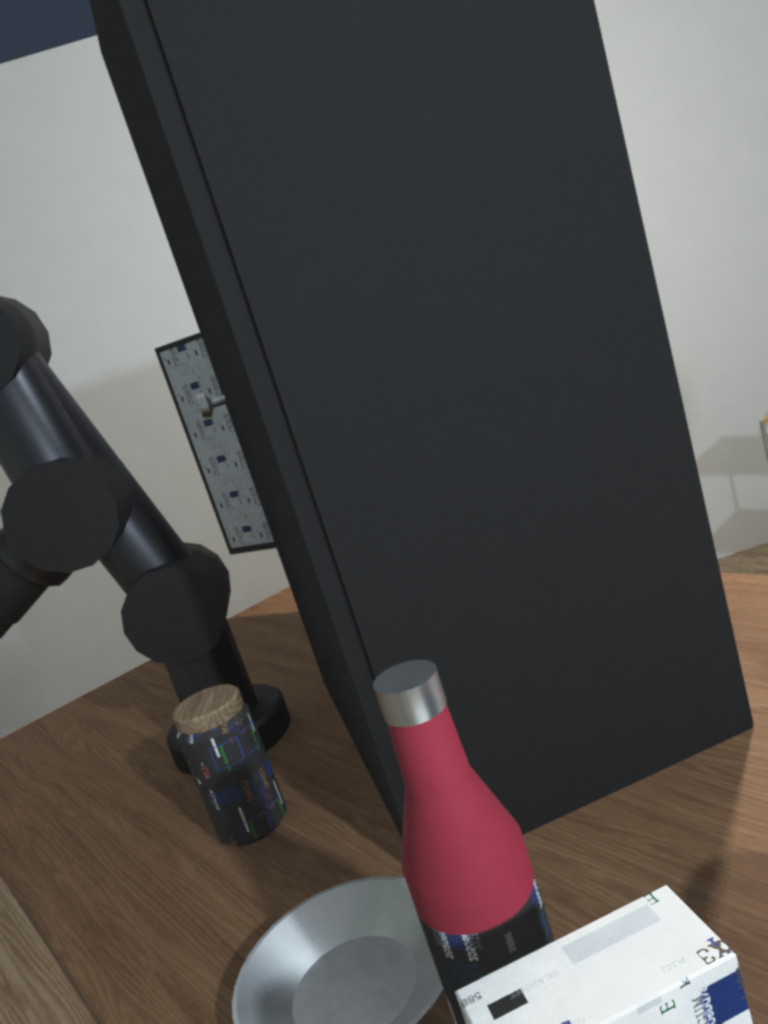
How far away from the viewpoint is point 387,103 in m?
0.49

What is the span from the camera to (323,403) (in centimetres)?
50.8

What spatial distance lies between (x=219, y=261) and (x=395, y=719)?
11.57 inches

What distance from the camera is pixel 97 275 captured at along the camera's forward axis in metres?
2.85

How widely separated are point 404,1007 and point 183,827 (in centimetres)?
33.8

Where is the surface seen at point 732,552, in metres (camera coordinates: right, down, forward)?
(1.443, 0.168, 3.330)

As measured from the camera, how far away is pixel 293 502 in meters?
0.52

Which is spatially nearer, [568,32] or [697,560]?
[568,32]

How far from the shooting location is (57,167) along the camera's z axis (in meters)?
2.77

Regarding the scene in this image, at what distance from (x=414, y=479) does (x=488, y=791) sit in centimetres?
21.8

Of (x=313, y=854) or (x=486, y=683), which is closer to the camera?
(x=486, y=683)

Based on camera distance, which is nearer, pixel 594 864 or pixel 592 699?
pixel 594 864

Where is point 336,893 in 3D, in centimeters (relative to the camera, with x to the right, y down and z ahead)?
(-3.3, 26.6, 56.1)

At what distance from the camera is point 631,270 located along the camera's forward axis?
547 millimetres

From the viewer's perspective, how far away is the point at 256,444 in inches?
25.07

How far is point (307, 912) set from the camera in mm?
554

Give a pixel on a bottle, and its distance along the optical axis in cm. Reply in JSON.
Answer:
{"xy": [457, 841], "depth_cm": 36.0}

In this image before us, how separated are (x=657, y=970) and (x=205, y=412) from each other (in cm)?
67.5
